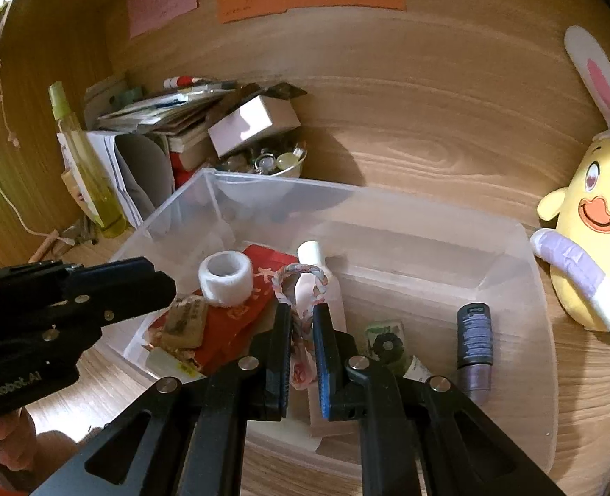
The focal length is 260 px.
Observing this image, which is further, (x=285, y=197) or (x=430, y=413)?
(x=285, y=197)

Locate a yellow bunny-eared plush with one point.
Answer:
(595,229)

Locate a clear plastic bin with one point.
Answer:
(532, 288)

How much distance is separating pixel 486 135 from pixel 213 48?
329mm

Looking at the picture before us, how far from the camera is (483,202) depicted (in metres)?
0.251

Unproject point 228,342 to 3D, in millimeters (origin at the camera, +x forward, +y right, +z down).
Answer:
(151, -47, 59)

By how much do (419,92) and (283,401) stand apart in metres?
0.271

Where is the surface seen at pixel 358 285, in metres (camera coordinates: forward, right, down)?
(0.208, 0.043, 0.030)

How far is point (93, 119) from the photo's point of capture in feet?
0.797

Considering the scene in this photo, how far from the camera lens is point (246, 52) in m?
0.236

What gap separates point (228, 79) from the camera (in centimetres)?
26.7

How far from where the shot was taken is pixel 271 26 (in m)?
0.206

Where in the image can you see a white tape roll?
(224, 278)

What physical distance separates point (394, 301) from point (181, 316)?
0.155 metres

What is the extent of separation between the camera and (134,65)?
0.280 metres

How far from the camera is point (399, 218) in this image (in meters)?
0.173

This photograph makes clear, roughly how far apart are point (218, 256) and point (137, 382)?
0.396ft

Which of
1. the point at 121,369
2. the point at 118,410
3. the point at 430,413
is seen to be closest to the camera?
the point at 430,413

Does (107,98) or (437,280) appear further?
(107,98)

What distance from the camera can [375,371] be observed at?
0.074 m

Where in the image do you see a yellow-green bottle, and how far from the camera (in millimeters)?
(87, 165), 216 millimeters

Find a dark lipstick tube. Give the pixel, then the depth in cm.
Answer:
[475, 335], 13.6 cm
